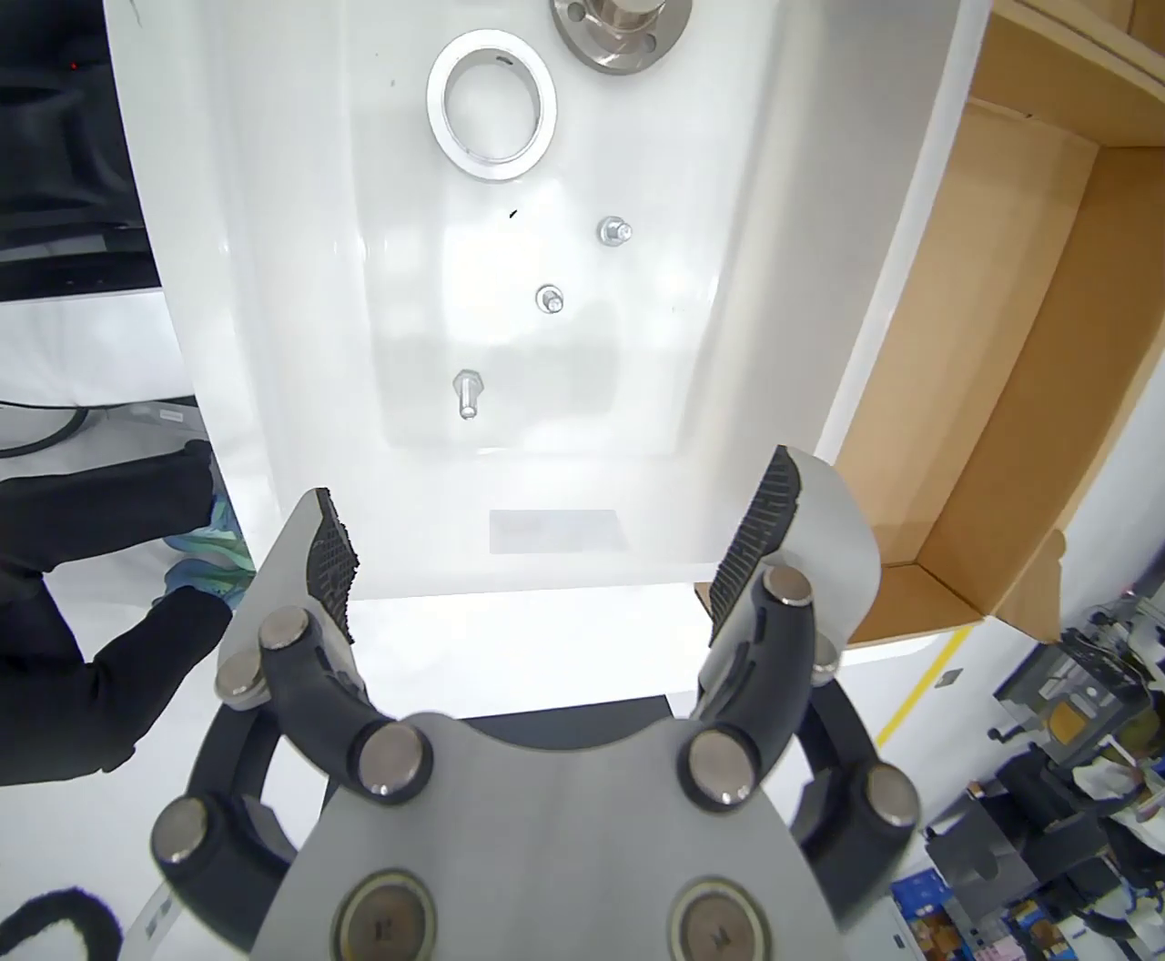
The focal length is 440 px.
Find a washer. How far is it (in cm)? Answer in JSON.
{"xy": [475, 48], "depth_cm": 15.1}
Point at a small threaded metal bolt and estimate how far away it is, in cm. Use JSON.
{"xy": [616, 231], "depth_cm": 19.0}
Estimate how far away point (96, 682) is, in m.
0.666
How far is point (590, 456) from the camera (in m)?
0.258
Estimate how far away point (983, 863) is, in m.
2.986
